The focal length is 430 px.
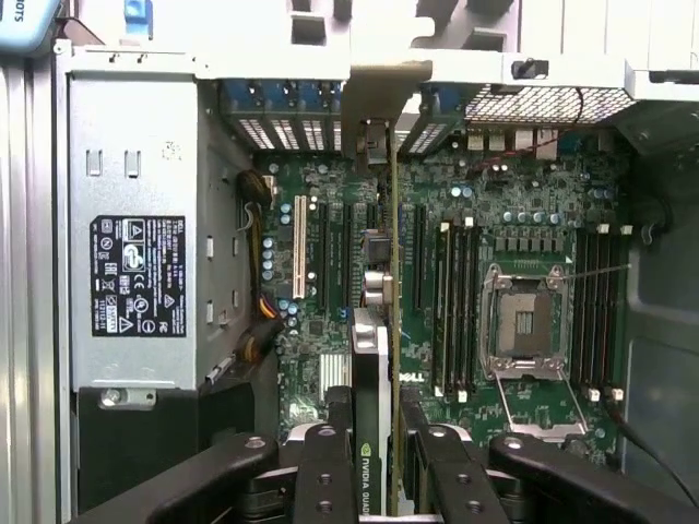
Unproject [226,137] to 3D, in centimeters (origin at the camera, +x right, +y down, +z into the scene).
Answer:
(-8.1, -8.6, 28.3)

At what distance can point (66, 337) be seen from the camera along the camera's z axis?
22.7 cm

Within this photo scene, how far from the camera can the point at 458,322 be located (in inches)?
14.80

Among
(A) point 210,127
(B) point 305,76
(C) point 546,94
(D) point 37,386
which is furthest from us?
(D) point 37,386

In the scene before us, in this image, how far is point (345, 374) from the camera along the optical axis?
37.2 centimetres

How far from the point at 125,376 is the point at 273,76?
0.18 metres

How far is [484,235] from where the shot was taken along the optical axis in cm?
37.7

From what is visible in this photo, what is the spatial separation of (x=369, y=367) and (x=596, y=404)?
345 millimetres

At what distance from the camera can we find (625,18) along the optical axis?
0.39 metres

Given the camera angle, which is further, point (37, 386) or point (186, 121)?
point (37, 386)

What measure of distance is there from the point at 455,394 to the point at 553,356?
9.5 centimetres

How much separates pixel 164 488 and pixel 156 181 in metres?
0.18

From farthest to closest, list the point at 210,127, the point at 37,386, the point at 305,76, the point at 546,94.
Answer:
the point at 37,386 → the point at 546,94 → the point at 210,127 → the point at 305,76

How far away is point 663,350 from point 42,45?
1.818 ft

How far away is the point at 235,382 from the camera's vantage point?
260mm

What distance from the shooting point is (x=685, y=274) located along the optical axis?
321 mm

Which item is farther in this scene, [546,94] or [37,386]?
[37,386]

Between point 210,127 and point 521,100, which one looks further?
point 521,100

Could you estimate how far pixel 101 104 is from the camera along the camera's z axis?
22.5 cm

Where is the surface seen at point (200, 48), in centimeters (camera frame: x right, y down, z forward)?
(-7.6, -11.3, 21.9)

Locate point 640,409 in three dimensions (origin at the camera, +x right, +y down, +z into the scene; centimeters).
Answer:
(24.9, 12.2, 36.2)

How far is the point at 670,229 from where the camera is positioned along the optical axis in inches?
13.26

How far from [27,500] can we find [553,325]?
1.591ft
